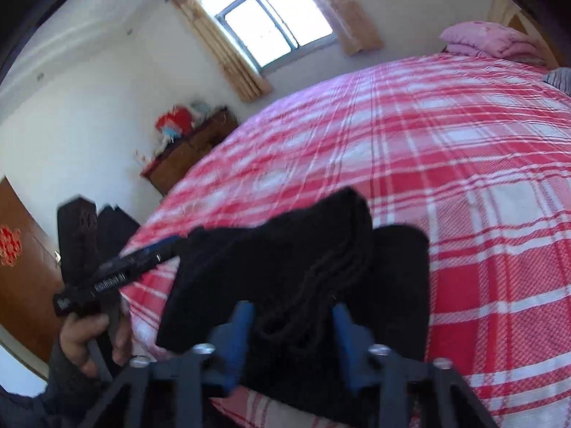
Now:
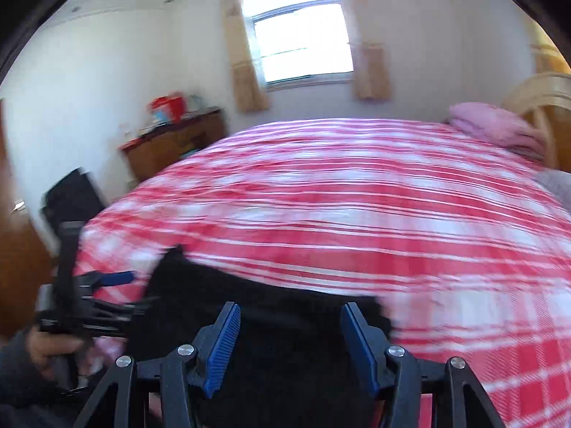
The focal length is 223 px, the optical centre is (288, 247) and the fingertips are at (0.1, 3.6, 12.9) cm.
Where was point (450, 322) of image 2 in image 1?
[493, 223]
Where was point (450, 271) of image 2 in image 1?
[479, 172]
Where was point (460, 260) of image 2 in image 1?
[488, 160]
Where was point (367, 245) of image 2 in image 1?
[388, 170]
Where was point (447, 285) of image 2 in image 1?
[480, 185]
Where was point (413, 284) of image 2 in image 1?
[442, 193]
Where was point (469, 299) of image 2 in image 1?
[509, 194]
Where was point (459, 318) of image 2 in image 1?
[502, 216]
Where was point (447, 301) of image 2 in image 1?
[483, 200]
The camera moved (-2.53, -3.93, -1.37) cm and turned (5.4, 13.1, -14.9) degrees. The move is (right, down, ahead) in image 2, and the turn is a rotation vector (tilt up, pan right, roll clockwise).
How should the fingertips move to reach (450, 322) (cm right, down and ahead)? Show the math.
Match in image 1: (493, 223)
Lens distortion: too large to triangulate
Estimated depth ≈ 15.6 cm
Right of the camera ≈ 14.9 cm
Down from the camera ≈ 6.9 cm
Offset = (right, down, depth) - fingertips = (14.9, 6.9, 15.6) - (0.1, 3.6, 12.9) = (14.8, 3.3, 2.7) cm
Would the fingertips close on that exact spot? no
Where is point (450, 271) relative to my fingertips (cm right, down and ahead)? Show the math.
Match in image 1: (479, 172)
Lens distortion: too large to triangulate
Estimated depth ≈ 20.2 cm
Right of the camera ≈ 18.2 cm
Down from the camera ≈ 2.7 cm
Offset = (right, down, depth) - fingertips = (18.2, 2.7, 20.2) - (0.1, 3.6, 12.9) = (18.1, -0.9, 7.3) cm
Would the fingertips close on that exact spot? no
